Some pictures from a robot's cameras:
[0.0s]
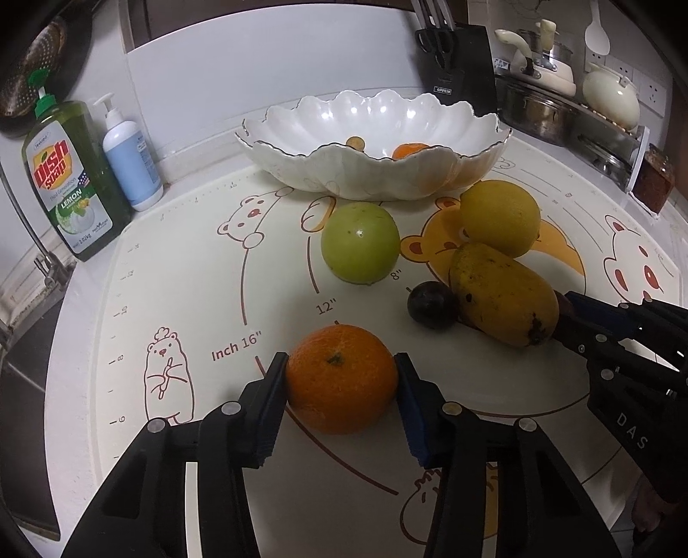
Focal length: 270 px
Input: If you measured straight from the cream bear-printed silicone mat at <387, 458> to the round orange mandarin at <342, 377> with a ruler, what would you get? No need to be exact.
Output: The vector from the cream bear-printed silicone mat at <387, 458> to the round orange mandarin at <342, 377> has a length of 2 inches.
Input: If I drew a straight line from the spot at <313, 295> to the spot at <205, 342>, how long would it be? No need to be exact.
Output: Measured in 3D, the distance from the spot at <313, 295> to the spot at <205, 342> is 3 inches.
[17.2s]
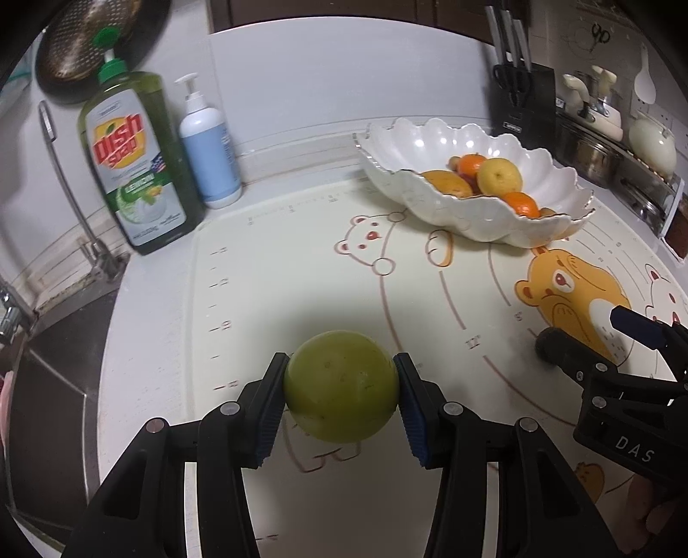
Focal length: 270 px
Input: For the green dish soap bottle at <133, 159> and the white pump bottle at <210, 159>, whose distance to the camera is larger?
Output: Between the green dish soap bottle at <133, 159> and the white pump bottle at <210, 159>, the one lying at greater depth is the white pump bottle.
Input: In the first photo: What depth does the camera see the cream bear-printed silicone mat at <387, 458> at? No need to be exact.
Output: The photo places the cream bear-printed silicone mat at <387, 458> at a depth of 4 inches.
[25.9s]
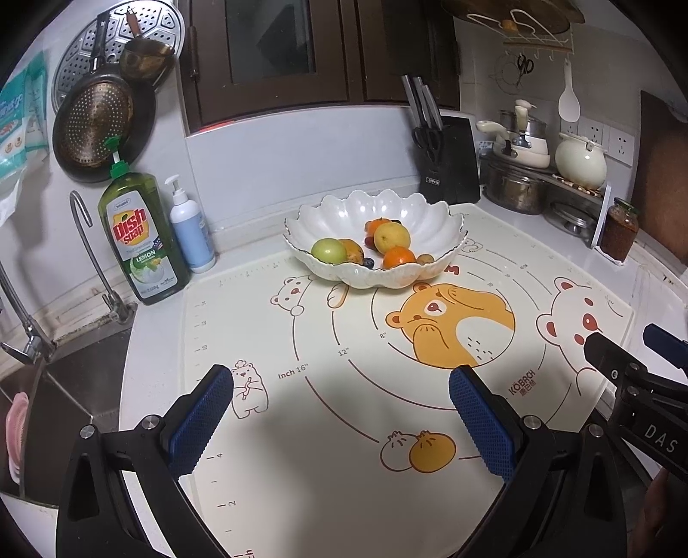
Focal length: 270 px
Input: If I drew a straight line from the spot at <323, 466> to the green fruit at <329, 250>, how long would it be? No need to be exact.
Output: The vector from the spot at <323, 466> to the green fruit at <329, 250> has a length of 10 inches.
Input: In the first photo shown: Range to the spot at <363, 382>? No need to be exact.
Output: The range from the camera to the spot at <363, 382> is 4 inches.
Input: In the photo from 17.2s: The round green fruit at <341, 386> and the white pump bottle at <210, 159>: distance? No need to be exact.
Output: A straight line from the round green fruit at <341, 386> to the white pump bottle at <210, 159> would be 12 inches long.
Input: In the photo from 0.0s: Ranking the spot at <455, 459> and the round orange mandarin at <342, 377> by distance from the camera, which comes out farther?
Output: Of the spot at <455, 459> and the round orange mandarin at <342, 377>, the more distant from the viewpoint is the round orange mandarin at <342, 377>.
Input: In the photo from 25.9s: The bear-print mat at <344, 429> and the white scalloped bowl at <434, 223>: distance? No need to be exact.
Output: The bear-print mat at <344, 429> and the white scalloped bowl at <434, 223> sit about 15 inches from each other.
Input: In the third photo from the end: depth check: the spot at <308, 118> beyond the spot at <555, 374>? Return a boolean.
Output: true
